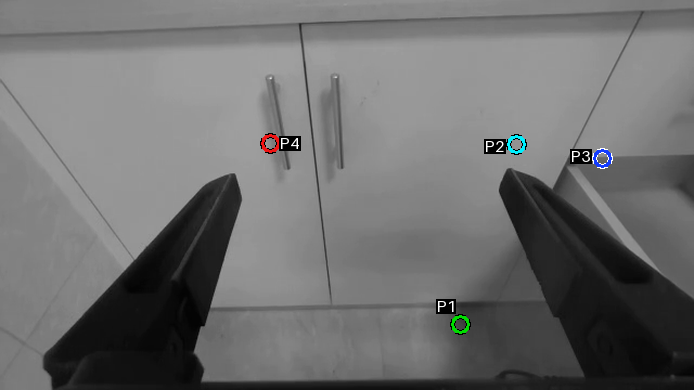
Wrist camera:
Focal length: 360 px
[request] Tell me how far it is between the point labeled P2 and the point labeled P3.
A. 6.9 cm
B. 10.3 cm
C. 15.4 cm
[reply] C
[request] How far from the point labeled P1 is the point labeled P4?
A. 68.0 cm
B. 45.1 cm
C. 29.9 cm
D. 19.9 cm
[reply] A
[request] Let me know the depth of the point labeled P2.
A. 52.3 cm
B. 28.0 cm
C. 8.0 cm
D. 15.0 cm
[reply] A
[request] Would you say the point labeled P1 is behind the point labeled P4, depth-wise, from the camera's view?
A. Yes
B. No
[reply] A
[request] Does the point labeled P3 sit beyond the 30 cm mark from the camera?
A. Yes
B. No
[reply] A
